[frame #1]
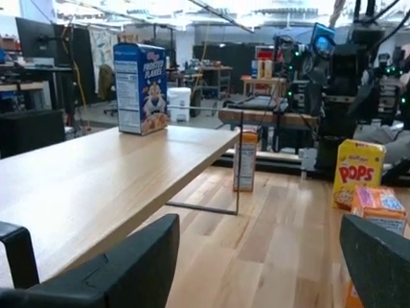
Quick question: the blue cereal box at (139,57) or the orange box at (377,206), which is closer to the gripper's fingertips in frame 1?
orange box
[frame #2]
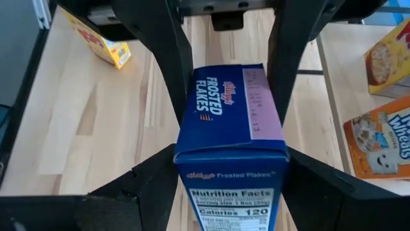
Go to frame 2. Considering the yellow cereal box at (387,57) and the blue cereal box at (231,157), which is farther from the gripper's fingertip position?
yellow cereal box
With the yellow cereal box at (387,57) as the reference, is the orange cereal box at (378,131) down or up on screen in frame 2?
down
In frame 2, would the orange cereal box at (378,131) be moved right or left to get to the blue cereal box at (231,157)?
left
